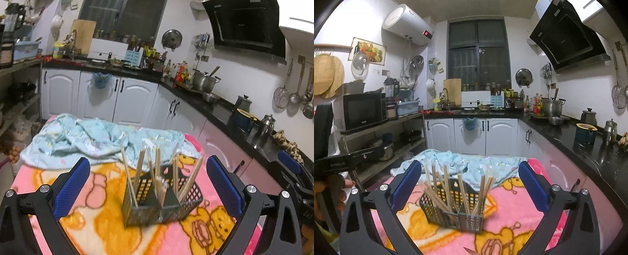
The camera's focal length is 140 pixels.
What's nearer the camera in this picture, the spot at 77,20 or the spot at 189,0?
It looks like the spot at 77,20 is nearer.
How much distance lies between the spot at 77,20 and the pink blanket near 104,233, point to point?
Roughly 2.05 m.
More than 0.13 m between the camera and the pink blanket near 104,233? Write 1 for yes and 0 for no.
1
Based on this photo, what's the distance between the spot at 226,120 and the spot at 196,104?
About 0.24 m.
Estimate the distance that separates the spot at 223,70 and the spot at 189,0.
roughly 1.35 m
How far from the camera would you say the spot at 117,36 is?
1.59 m.
Could you tell me how far apart the spot at 117,36 and the spot at 117,49 really are?
Around 0.19 m.
How far off is the spot at 196,104 from whoever took this picture?
About 0.92 m from the camera.
